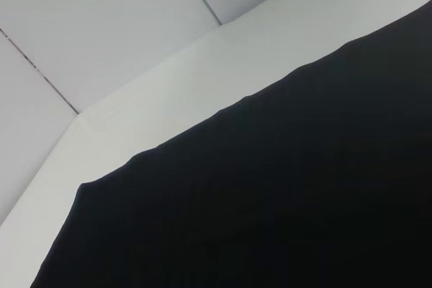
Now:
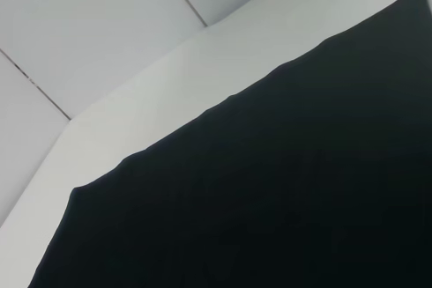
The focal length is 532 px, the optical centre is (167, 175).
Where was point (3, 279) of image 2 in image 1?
[7, 274]
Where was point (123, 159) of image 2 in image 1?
[133, 157]
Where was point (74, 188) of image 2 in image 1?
[81, 184]
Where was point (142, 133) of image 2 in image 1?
[152, 131]
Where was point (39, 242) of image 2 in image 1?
[43, 238]
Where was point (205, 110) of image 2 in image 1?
[219, 110]
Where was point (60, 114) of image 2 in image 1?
[67, 107]
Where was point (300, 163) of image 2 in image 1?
[319, 171]
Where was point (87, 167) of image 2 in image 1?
[95, 163]
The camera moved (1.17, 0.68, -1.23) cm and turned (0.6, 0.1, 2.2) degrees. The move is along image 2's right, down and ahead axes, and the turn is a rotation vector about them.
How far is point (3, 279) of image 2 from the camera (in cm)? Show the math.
Same point in image 1: (7, 274)
Lens distortion: small
Without the rotation = (7, 274) rotated by (-0.6, -0.1, -2.2) degrees = (10, 286)
Parallax in x = 10 − 3 = 7 px, too small to triangulate
Depth by eye ≈ 77.4 cm
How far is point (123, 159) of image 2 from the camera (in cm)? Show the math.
Same point in image 1: (133, 157)
Lens distortion: small
Without the rotation = (133, 157) rotated by (-0.6, -0.1, -2.2) degrees = (132, 164)
Parallax in x = 132 − 123 = 9 px, too small to triangulate
Depth by eye ≈ 77.3 cm
